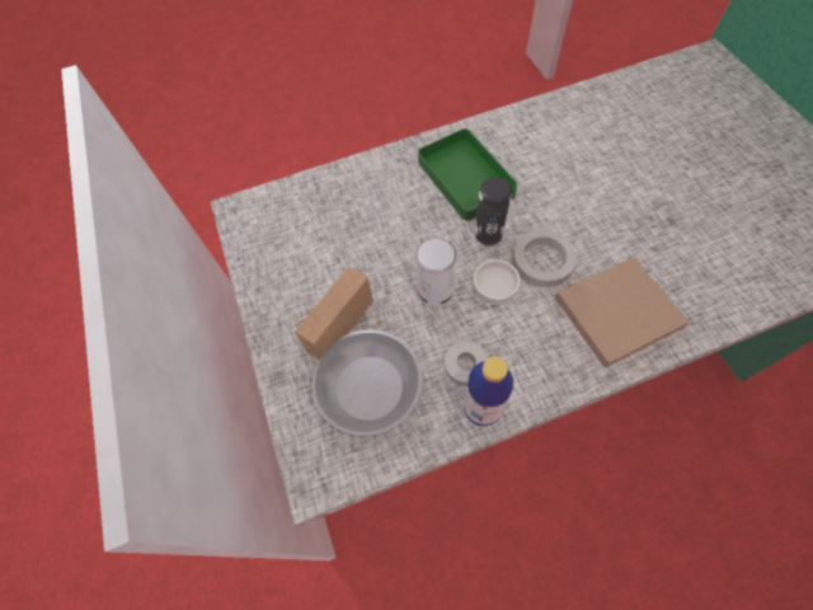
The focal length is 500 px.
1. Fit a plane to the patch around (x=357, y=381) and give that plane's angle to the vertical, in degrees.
90
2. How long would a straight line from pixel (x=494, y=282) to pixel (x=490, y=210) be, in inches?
5
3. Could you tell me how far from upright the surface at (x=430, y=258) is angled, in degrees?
90
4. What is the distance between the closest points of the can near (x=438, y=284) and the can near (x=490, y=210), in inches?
4
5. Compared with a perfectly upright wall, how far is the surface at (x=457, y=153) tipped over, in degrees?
90
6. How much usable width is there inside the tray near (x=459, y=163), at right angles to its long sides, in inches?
5
